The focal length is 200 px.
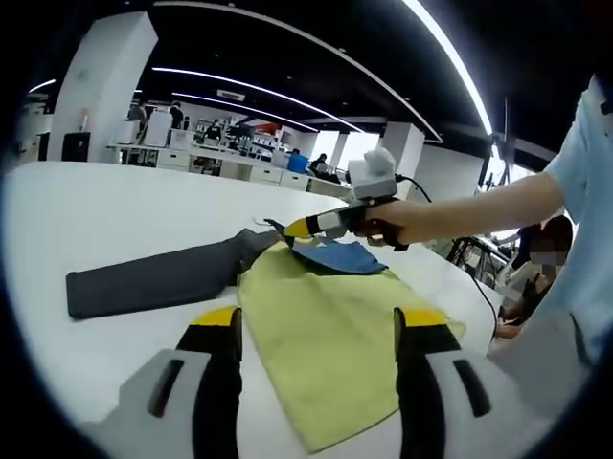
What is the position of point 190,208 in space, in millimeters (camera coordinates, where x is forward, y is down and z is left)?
(470, -42, 340)

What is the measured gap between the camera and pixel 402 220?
269 millimetres

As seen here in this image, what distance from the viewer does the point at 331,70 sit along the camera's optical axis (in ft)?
9.288

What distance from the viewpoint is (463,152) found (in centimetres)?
396.5

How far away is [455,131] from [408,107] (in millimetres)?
1303

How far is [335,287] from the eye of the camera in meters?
0.344

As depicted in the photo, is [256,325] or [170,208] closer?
[256,325]

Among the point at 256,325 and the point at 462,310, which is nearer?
the point at 256,325

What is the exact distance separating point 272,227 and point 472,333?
559 millimetres

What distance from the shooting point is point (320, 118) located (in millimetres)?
5523

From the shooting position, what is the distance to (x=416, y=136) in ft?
13.053

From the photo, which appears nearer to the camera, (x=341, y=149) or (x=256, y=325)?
(x=256, y=325)

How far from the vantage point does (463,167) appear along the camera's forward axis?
3.879 meters

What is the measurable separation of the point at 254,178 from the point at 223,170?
256.8cm

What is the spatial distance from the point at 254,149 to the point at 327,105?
238.7 cm

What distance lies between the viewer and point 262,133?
541.6 cm

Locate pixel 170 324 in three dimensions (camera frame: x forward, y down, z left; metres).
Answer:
(0.159, 0.111, 0.162)
